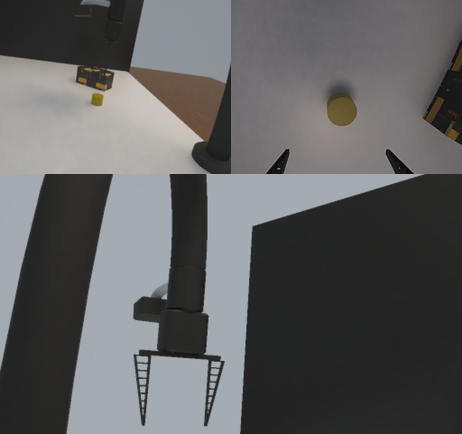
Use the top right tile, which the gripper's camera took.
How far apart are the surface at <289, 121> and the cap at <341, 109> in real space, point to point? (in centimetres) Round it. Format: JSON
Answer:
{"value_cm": 8}
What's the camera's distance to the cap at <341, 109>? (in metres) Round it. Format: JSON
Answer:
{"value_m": 0.22}
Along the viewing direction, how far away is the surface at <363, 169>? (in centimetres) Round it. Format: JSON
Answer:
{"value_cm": 27}
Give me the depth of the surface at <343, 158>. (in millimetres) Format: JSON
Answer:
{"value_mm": 260}
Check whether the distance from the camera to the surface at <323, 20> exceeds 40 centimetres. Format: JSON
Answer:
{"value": false}
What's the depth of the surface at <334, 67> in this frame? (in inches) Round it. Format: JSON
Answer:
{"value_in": 9}
